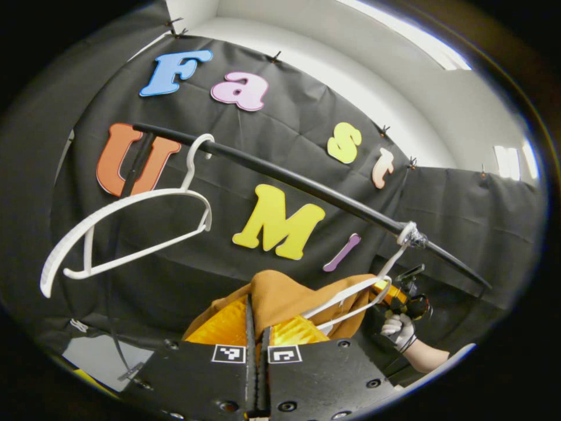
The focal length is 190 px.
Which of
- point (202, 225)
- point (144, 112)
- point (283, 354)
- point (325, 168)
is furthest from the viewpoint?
point (325, 168)

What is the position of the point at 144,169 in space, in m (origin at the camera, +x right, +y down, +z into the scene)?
(-0.455, -0.164, 0.498)

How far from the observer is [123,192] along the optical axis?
8.85 inches

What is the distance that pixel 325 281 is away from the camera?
0.904 meters

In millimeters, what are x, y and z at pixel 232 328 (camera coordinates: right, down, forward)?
(-26, 78, 85)

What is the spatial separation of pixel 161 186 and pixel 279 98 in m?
0.613

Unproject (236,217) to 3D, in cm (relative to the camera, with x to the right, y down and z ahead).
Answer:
(-15.8, 3.0, 65.5)

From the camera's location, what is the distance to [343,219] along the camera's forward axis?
88.6 cm

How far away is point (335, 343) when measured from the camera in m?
0.065

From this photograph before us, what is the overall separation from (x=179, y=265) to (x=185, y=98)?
0.728 m

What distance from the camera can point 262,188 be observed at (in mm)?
667

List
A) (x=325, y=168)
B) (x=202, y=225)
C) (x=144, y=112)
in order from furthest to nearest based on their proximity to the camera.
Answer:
(x=325, y=168)
(x=144, y=112)
(x=202, y=225)

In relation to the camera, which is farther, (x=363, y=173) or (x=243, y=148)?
(x=363, y=173)

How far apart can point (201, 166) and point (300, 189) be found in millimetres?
495

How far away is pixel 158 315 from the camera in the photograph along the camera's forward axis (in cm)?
59.3

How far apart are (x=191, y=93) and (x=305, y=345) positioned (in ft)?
2.664

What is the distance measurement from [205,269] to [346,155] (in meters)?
0.848

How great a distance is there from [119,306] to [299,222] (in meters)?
0.958

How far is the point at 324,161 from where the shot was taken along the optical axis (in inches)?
30.96

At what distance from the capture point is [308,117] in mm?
728

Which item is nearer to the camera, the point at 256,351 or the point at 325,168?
the point at 256,351

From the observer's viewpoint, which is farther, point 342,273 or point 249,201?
point 342,273

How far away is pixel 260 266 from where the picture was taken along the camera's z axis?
0.727 meters
